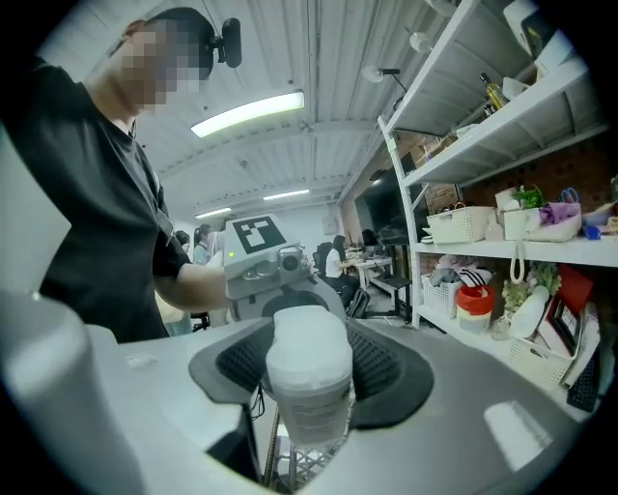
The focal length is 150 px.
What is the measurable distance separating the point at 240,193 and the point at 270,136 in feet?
7.90

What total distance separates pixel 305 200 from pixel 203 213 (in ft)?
10.50

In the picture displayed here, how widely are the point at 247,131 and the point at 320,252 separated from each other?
238.7 centimetres

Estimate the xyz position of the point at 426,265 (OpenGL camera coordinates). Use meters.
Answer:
(1.378, -0.204, -1.416)

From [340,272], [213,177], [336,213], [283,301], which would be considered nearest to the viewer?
[283,301]

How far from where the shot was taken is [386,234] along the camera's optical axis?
1.44m

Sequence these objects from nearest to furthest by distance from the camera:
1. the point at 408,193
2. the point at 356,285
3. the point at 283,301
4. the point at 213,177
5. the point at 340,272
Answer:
the point at 283,301
the point at 408,193
the point at 356,285
the point at 340,272
the point at 213,177

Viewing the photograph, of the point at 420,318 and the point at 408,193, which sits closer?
the point at 408,193

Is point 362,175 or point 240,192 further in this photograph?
point 240,192

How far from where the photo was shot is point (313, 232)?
15.452ft

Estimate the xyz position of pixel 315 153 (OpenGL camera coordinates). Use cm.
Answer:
(13.9, 184.0, -253.4)

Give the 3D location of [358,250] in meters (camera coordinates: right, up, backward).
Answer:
(1.121, -0.068, -3.117)

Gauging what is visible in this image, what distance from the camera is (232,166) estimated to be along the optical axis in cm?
244.3

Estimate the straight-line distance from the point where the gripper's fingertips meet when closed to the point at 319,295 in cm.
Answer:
5.4

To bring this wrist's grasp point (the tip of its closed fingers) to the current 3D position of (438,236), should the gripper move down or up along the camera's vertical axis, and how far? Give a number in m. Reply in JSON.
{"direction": "up", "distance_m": 0.109}

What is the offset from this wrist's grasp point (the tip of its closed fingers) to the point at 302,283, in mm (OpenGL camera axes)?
(1, 12, -58)

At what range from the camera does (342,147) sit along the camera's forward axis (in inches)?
95.02

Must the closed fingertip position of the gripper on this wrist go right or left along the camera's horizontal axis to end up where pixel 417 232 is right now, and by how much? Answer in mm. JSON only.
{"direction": "right", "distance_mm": 763}

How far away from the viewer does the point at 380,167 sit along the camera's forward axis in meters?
2.05

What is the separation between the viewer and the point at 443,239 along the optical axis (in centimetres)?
53.9

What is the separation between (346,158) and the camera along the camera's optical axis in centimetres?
281.3

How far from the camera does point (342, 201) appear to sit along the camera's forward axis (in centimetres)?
448.3

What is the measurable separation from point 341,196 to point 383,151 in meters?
2.41

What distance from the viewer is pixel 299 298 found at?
157mm

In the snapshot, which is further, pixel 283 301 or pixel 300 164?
pixel 300 164

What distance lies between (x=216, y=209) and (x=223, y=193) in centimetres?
60.1

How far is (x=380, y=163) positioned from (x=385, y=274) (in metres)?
1.74
